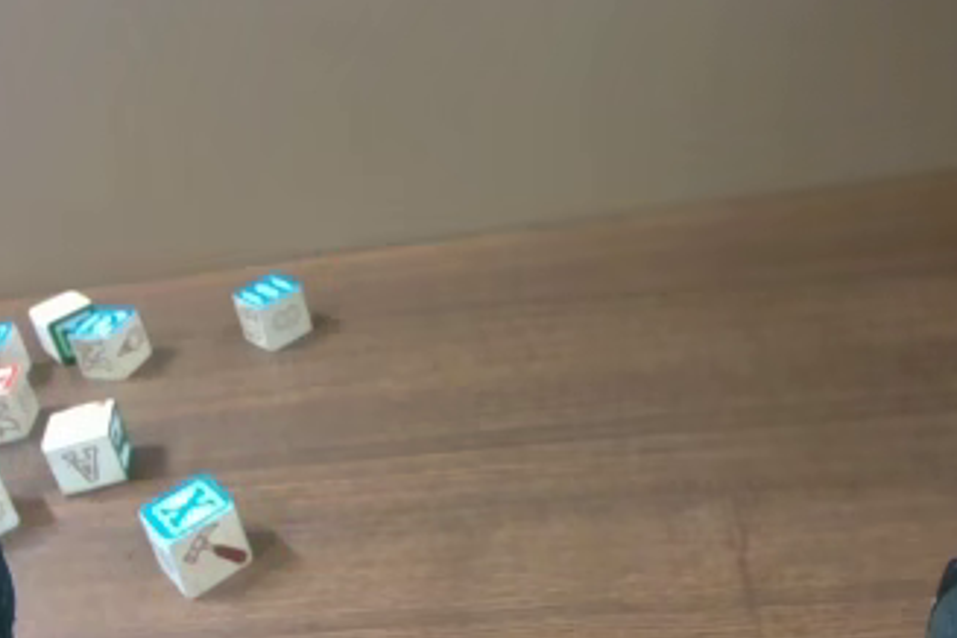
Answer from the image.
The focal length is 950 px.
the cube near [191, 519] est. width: 1.2in.
